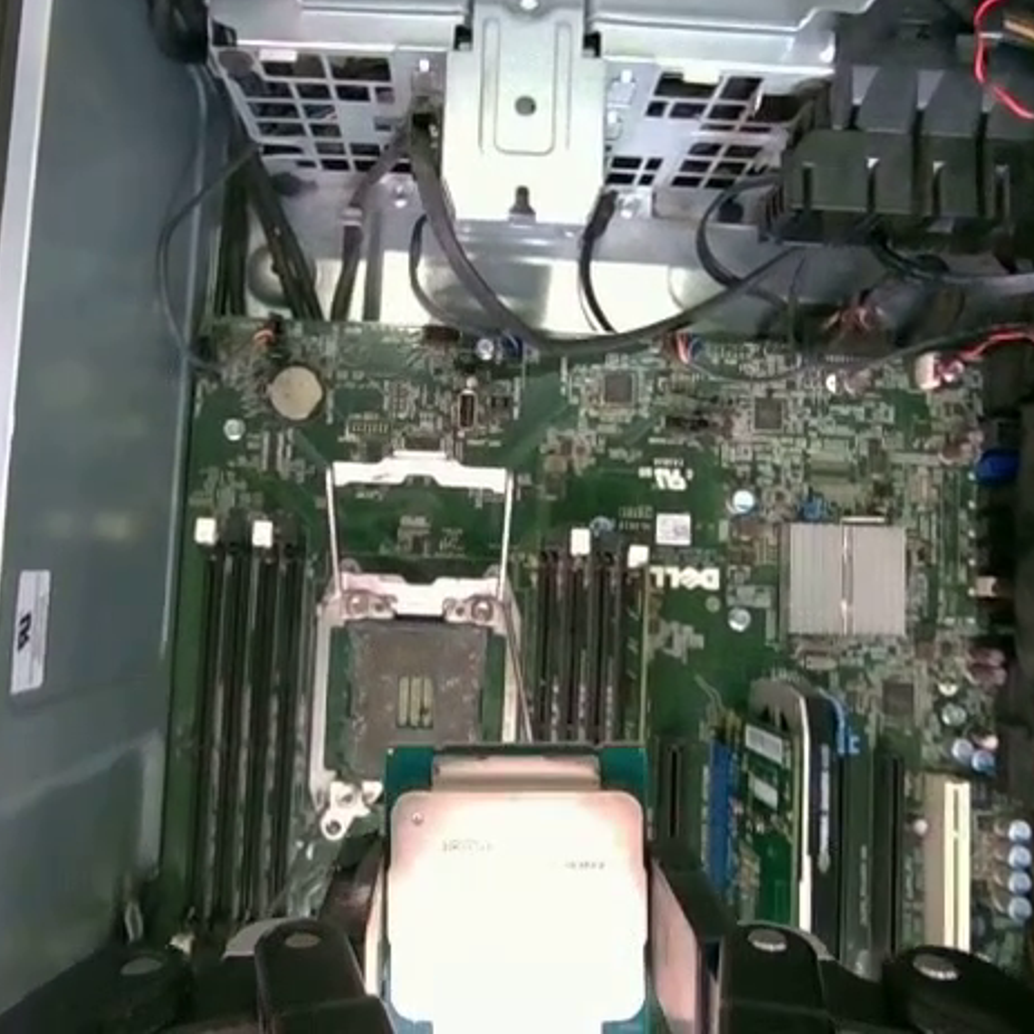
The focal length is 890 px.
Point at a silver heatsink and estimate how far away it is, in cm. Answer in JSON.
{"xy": [847, 577], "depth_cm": 32.5}
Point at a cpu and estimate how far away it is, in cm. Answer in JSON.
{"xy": [514, 887], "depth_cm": 14.5}
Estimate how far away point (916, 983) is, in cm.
10.1
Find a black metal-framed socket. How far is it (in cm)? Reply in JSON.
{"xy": [407, 686], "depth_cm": 32.8}
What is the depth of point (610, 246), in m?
0.360
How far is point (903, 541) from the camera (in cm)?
32.6
